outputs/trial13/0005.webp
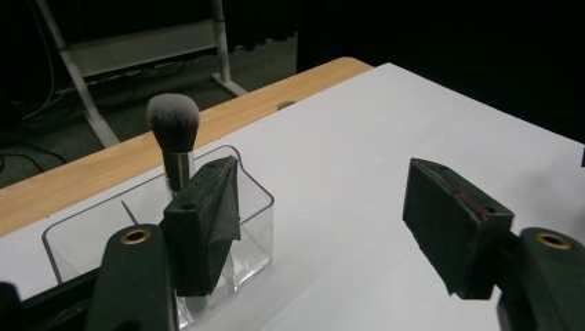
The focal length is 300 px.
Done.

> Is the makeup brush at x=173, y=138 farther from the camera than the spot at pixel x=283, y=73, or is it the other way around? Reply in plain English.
That would be the spot at pixel x=283, y=73.
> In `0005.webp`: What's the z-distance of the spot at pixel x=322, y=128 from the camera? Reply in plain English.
43.2 centimeters.
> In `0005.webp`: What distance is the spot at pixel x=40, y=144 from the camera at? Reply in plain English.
I'd estimate 141.4 centimeters.
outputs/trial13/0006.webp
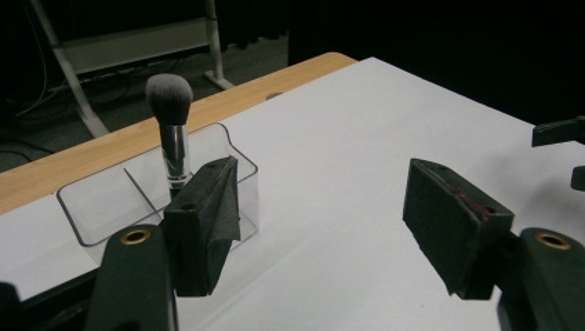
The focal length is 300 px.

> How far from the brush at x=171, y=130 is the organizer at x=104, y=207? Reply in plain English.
Roughly 7.9 centimeters.
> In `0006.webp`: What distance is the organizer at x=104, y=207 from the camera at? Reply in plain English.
It's roughly 22.5 centimeters from the lens.
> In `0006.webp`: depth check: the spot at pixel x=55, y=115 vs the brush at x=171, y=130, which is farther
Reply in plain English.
I'd go with the spot at pixel x=55, y=115.
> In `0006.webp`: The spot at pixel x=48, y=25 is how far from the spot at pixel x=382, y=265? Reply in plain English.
Roughly 158.4 centimeters in a straight line.
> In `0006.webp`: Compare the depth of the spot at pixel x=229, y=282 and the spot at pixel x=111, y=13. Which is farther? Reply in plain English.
The spot at pixel x=111, y=13 sits farther back.
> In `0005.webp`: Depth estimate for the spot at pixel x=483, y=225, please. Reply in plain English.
Around 6.6 centimeters.
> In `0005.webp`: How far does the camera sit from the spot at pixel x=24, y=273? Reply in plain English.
That's 25.6 centimeters.
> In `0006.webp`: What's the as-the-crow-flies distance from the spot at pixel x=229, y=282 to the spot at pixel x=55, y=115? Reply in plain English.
I'd say 182.3 centimeters.
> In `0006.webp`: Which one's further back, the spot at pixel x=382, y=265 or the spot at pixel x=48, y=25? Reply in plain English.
My answer is the spot at pixel x=48, y=25.
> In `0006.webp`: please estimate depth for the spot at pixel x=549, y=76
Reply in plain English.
Roughly 63.9 centimeters from the viewpoint.
